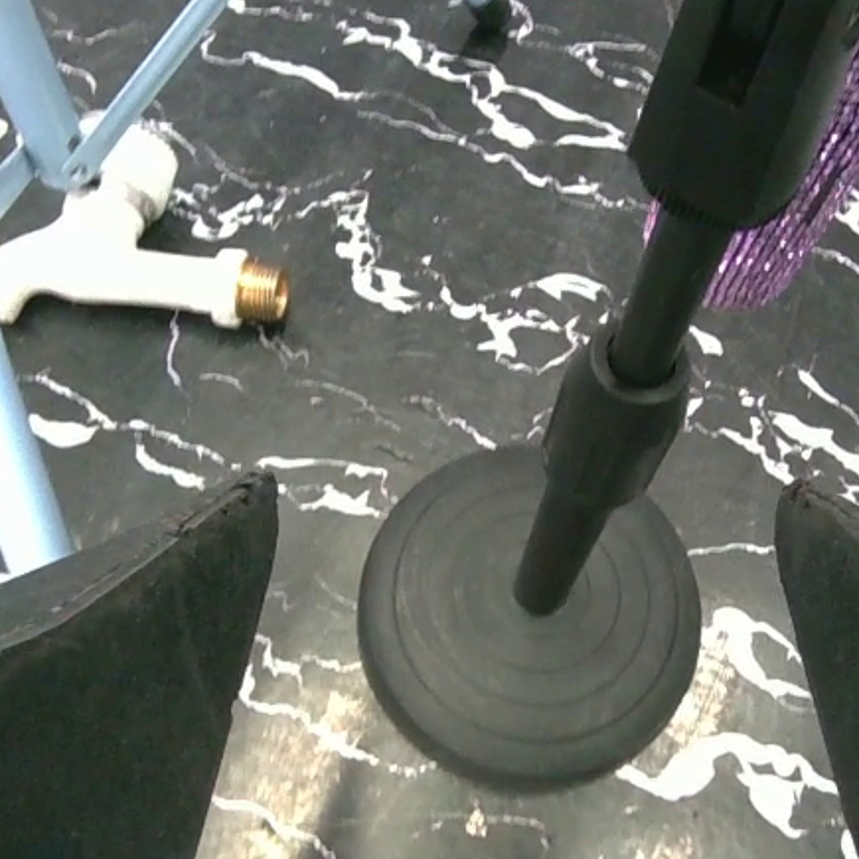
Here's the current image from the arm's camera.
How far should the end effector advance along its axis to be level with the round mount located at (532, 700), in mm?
approximately 9 mm
